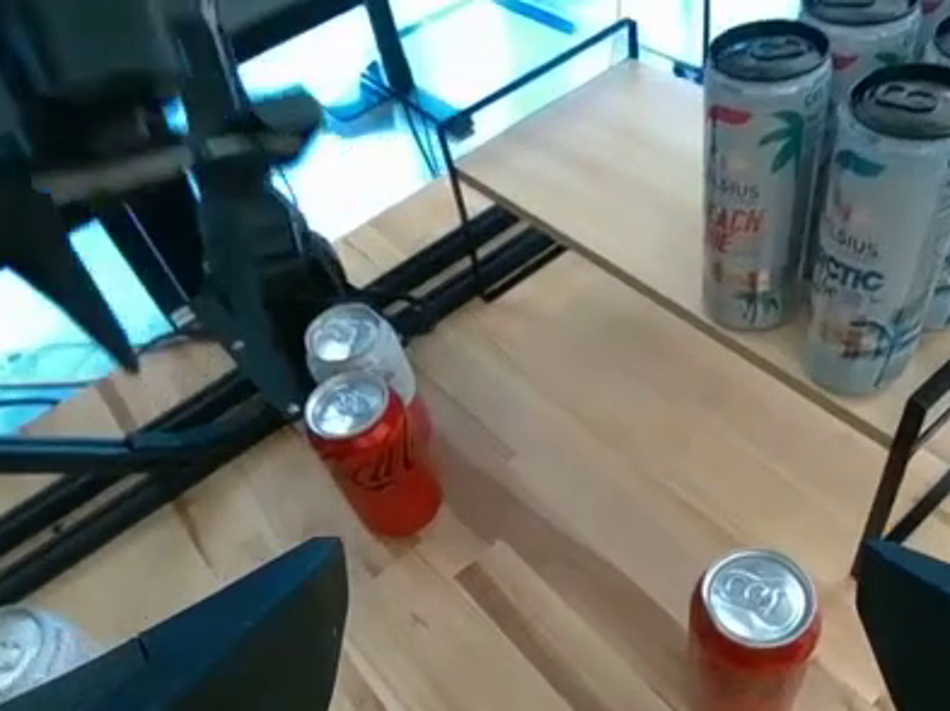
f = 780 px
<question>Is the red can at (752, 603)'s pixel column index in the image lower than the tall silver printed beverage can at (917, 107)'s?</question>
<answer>Yes.</answer>
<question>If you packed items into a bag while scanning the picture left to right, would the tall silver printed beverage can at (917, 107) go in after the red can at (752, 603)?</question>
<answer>Yes.</answer>
